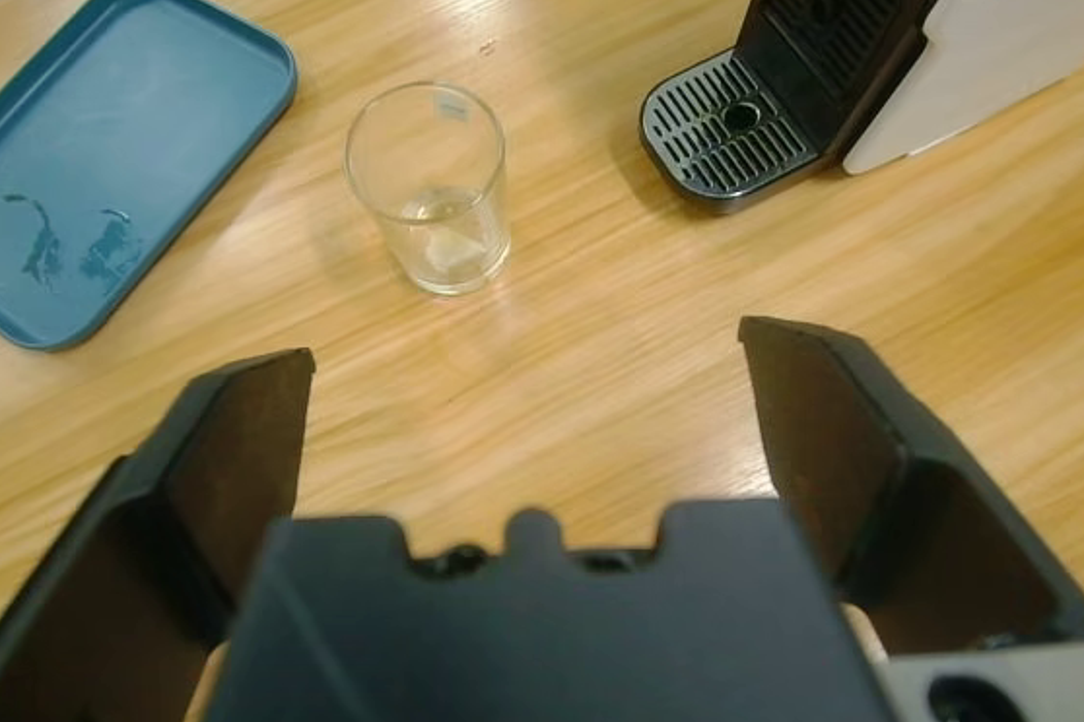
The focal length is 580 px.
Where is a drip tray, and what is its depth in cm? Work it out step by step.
Position in the image: (719, 136)
Endpoints: (673, 76), (762, 189)
Apparent size = √((762 − 673)² + (189 − 76)²) = 144 px
True size ≈ 8.3 cm
Distance = focal length × true size / apparent size = 580 × 8.3 / 144 = 33.4 cm
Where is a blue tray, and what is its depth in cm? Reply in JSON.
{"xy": [68, 185], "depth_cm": 35.5}
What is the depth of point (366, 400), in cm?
31.4
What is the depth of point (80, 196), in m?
0.352
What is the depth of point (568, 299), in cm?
32.3
